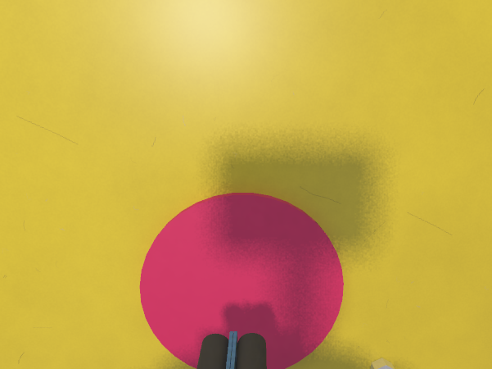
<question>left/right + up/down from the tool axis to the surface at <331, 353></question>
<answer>right by 4.1 cm, then down by 4.2 cm</answer>
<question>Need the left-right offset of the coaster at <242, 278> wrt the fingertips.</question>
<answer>right by 0.1 cm</answer>
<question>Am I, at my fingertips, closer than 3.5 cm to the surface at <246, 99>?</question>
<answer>no</answer>
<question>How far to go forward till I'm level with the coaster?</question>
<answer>3.7 cm</answer>
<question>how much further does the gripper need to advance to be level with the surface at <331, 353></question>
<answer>3.8 cm</answer>
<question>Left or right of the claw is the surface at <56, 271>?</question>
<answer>left</answer>
